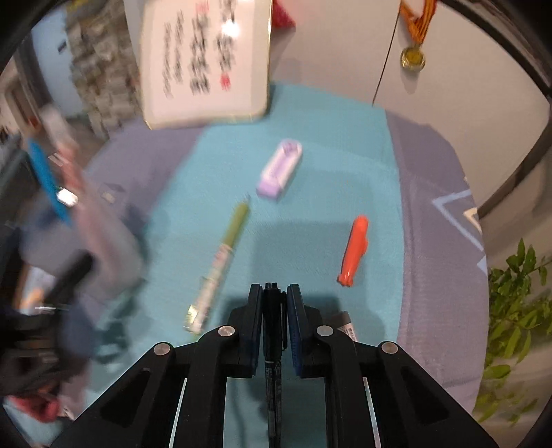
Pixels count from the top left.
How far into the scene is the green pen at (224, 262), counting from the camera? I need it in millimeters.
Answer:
Somewhere near 165 mm.
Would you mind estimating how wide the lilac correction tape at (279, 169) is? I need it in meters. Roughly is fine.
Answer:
Looks like 0.03 m.
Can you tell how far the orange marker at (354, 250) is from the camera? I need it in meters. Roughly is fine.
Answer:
The camera is 0.17 m from the orange marker at (354, 250).
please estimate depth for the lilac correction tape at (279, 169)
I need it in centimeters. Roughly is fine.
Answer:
About 20 cm from the camera.
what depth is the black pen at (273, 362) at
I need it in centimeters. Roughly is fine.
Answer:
11 cm, roughly.
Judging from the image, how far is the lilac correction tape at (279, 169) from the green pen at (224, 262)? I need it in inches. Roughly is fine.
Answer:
approx 4 in
